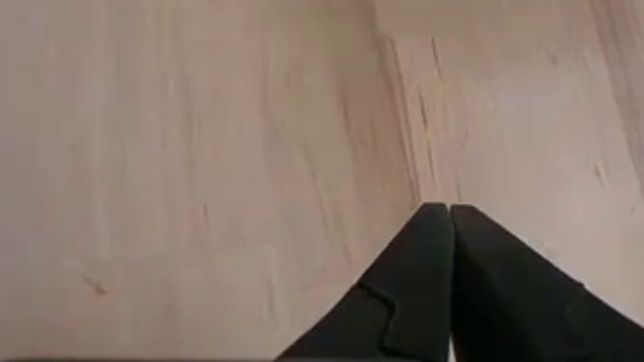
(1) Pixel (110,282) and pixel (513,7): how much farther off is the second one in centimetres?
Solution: ~8.9 cm
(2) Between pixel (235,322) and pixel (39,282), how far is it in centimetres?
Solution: ~4.3 cm
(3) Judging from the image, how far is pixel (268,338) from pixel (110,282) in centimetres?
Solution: ~3.9 cm
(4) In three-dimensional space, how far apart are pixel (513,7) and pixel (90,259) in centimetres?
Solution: ~17.3 cm
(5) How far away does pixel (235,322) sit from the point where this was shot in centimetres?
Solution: ~16.2 cm
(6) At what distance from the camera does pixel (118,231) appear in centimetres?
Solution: ~15.4 cm
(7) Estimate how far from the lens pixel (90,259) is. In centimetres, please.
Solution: ~15.0 cm
